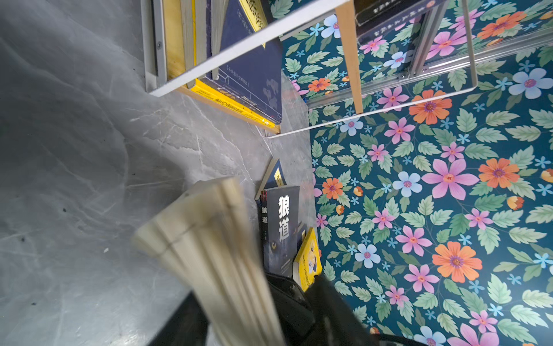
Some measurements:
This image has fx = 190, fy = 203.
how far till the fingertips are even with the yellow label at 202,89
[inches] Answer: 7.1 in
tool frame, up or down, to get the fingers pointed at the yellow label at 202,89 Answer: up
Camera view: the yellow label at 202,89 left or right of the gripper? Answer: left
